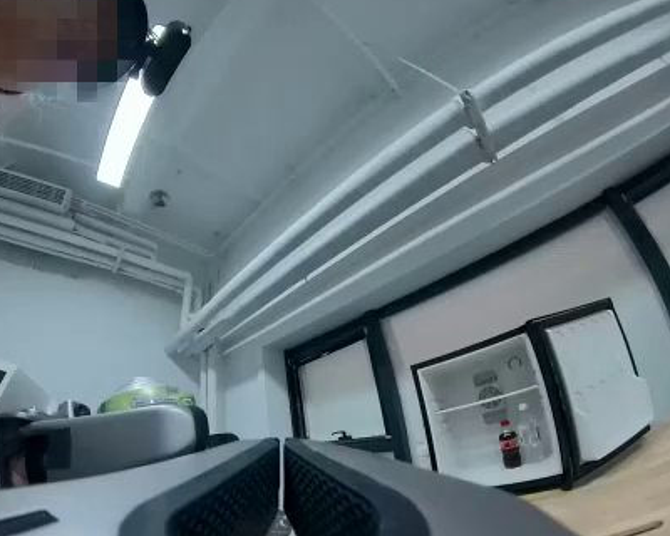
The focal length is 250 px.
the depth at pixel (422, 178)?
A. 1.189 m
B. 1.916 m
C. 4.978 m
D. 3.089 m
A
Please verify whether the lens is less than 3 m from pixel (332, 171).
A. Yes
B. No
A
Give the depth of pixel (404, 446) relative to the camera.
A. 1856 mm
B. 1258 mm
B
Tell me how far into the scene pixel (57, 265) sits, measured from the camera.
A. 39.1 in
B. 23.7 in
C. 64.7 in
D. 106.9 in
C
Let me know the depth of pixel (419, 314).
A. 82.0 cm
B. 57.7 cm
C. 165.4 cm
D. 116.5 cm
C
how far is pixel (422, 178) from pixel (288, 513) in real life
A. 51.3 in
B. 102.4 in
A
